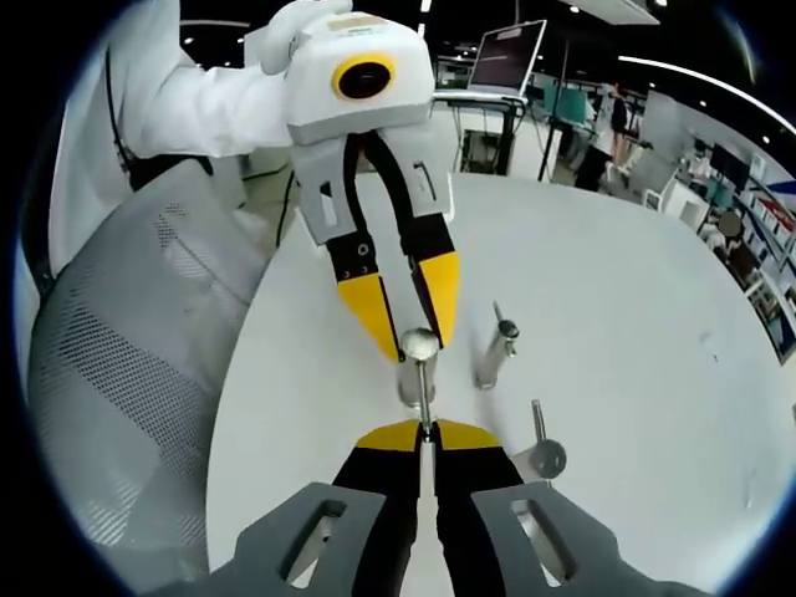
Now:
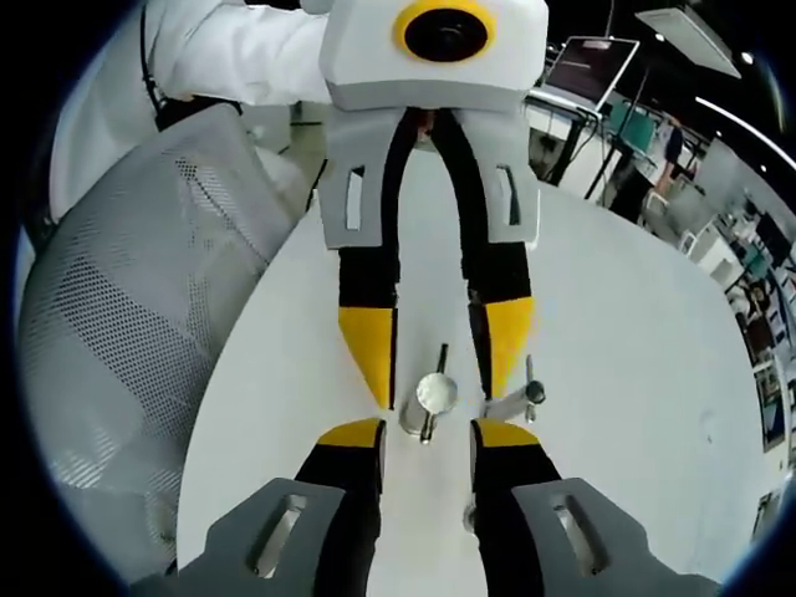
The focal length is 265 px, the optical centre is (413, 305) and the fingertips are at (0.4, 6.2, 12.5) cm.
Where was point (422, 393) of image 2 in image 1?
[408, 346]
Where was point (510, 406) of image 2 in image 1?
[495, 349]
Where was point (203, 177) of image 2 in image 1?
[181, 229]
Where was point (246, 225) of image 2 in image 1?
[225, 272]
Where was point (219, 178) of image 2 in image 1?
[195, 229]
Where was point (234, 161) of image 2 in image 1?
[206, 211]
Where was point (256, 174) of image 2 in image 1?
[228, 221]
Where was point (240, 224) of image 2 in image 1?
[219, 272]
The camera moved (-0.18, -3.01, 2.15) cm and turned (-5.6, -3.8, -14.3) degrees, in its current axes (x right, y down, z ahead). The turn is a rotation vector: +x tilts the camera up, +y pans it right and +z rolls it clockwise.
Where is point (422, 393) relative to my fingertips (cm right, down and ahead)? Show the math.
Same point in image 1: (408, 346)
Lens distortion: small
Without the rotation = (408, 346) rotated by (5.6, 3.8, 14.3) degrees = (419, 320)
Parallax in y = 320 - 393 = -73 px
Pixels from centre = 320 - 305 = 15 px
Depth = (focal length · move down - pixels from centre · move ahead) / parallax = (265 · (-3.01) - 15 · 2.15) / (-73) = (-797.65 - 32.25) / (-73) = -829.9 / (-73) = 11.4 cm
Right of the camera ≈ 0.4 cm
Down from the camera ≈ 4.0 cm
From the fingertips = (right, down, depth) - fingertips = (0.4, 4.0, 11.4) - (0.4, 6.2, 12.5) = (0.0, -2.2, -1.1) cm
Would the fingertips close on that exact spot? no
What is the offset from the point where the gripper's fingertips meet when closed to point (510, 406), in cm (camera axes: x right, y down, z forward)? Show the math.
Same point in image 1: (495, 349)
Lens distortion: too large to triangulate
Depth ≈ 13.1 cm
Right of the camera ≈ 5.3 cm
Down from the camera ≈ 5.6 cm
From the fingertips = (right, down, depth) - fingertips = (5.3, 5.6, 13.1) - (0.4, 6.2, 12.5) = (4.9, -0.6, 0.6) cm
Would the fingertips close on that exact spot? maybe
